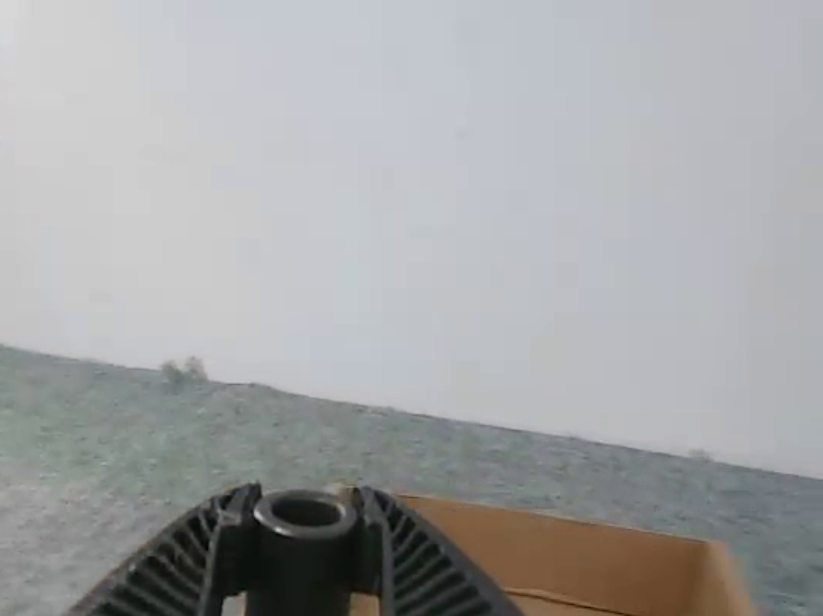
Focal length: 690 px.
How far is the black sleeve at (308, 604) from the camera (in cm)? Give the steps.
True span ≈ 1.7 cm
Edges: (246, 601), (348, 607)
Span in pixels = √((348 - 246)² + (607 - 601)²) = 102 px
Distance from the camera = focal length · true span / span in pixels = 690 · 1.7 / 102 = 11.5 cm
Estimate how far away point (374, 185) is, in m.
0.428
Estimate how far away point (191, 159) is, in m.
0.478
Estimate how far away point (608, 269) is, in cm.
38.4
